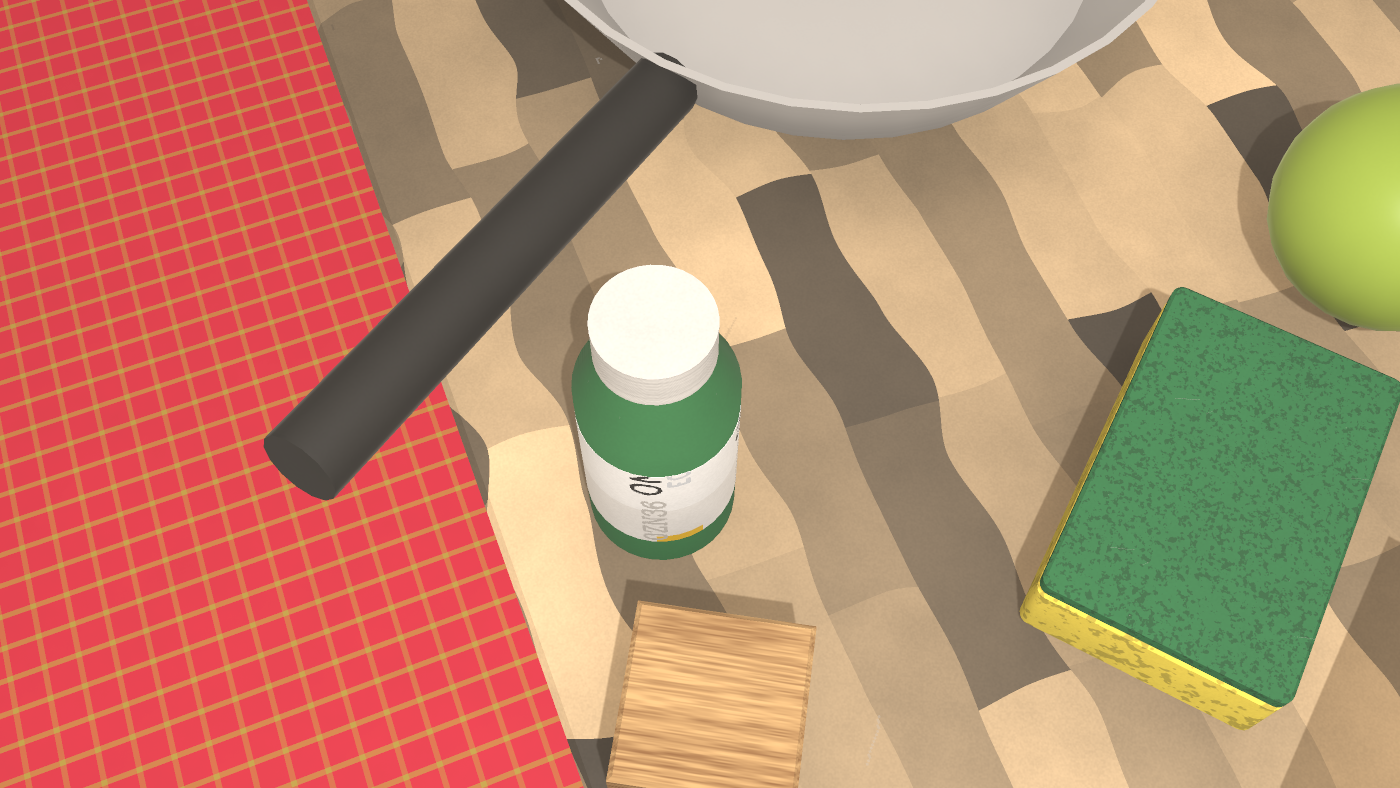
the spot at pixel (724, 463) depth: 14.0 inches.
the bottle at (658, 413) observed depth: 12.7 inches.
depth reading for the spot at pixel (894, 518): 15.8 inches.
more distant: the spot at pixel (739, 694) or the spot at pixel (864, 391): The spot at pixel (864, 391).
